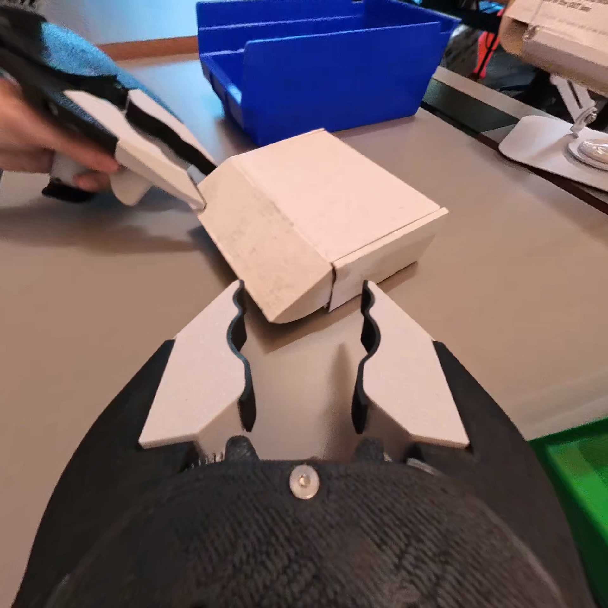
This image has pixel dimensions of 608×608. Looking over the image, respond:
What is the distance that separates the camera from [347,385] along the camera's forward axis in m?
0.170

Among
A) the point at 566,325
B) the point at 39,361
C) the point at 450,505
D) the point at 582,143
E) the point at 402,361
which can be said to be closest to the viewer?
the point at 450,505

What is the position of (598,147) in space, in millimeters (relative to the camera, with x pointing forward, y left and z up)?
(331, -383, 203)

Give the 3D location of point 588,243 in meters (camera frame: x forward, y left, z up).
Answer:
(0.249, -0.278, 0.060)

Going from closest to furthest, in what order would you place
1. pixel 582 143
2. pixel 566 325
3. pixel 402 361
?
pixel 402 361
pixel 566 325
pixel 582 143

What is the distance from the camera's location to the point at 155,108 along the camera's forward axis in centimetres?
21.8

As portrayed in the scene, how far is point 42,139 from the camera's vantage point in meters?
0.181

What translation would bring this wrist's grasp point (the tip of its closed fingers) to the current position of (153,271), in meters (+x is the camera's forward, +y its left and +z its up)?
(0.066, 0.129, 0.013)

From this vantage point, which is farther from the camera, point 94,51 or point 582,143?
point 582,143

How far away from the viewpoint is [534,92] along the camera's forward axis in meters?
0.587

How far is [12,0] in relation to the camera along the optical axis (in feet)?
0.541

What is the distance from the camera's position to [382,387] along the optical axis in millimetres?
73

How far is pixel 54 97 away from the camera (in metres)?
0.158

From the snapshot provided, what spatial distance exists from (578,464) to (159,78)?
70.7cm

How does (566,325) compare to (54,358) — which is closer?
(54,358)

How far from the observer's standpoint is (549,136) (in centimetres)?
36.4

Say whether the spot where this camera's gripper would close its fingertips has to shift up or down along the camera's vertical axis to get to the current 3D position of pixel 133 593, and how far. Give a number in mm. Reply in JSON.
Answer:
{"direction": "down", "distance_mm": 57}

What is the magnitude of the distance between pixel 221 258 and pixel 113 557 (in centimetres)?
21.0

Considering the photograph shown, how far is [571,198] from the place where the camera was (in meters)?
0.289

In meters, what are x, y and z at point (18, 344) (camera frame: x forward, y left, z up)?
(0.180, 0.201, -0.028)

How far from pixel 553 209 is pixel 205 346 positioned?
0.379 meters

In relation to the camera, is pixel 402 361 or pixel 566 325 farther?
pixel 566 325

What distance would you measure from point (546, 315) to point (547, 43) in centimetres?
28.6

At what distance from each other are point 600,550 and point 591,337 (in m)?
0.160

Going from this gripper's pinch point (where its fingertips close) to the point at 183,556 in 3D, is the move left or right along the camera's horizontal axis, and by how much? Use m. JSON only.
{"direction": "left", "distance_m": 0.019}

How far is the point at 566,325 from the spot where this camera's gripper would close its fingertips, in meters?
0.210

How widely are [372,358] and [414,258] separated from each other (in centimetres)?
16.4
